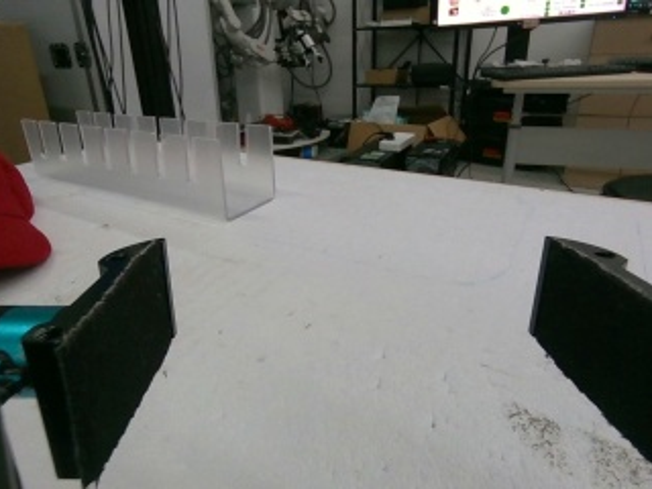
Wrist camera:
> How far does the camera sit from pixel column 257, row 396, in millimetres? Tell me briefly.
The depth of pixel column 257, row 396 is 182 millimetres.
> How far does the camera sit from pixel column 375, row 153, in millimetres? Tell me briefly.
The depth of pixel column 375, row 153 is 1715 millimetres.
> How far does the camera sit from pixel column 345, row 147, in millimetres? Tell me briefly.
The depth of pixel column 345, row 147 is 3279 millimetres.
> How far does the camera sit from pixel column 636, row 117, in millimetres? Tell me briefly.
The depth of pixel column 636, row 117 is 2162 millimetres.
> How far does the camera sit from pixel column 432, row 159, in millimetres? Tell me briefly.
The depth of pixel column 432, row 159 is 1762 millimetres.
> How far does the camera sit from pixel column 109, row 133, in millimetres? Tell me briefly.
The depth of pixel column 109, row 133 is 396 millimetres.
